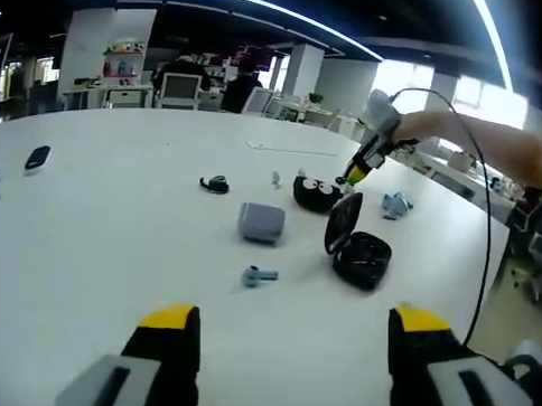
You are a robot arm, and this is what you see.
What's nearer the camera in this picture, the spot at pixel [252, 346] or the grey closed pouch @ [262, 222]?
Looks like the spot at pixel [252, 346].
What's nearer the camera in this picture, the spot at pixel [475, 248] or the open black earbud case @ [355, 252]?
Looks like the open black earbud case @ [355, 252].
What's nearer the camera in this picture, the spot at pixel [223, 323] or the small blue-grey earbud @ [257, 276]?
Looks like the spot at pixel [223, 323].
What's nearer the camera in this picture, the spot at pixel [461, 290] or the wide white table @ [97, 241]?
Looks like the wide white table @ [97, 241].
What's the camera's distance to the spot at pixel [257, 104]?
251.0 cm.
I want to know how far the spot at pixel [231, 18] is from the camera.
Close to 428.9 cm.
